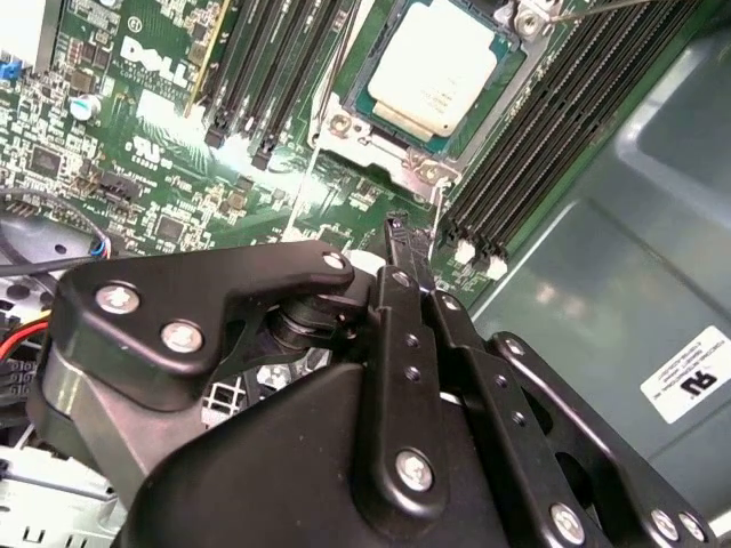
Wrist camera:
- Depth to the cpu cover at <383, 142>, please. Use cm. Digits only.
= 19.8
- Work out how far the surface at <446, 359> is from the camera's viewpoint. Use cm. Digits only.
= 10.8
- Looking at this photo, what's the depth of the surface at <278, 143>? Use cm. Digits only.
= 19.9
